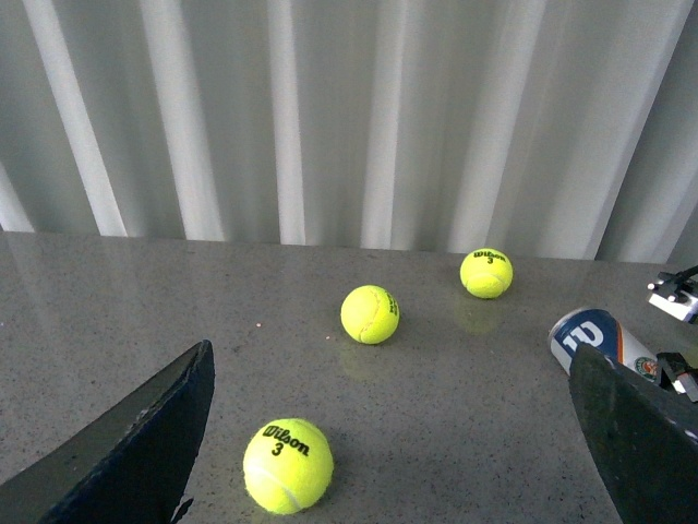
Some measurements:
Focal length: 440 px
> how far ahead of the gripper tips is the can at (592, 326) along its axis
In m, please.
0.258 meters.
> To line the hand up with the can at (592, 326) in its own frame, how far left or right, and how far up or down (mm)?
229 millimeters right, 190 millimeters down.
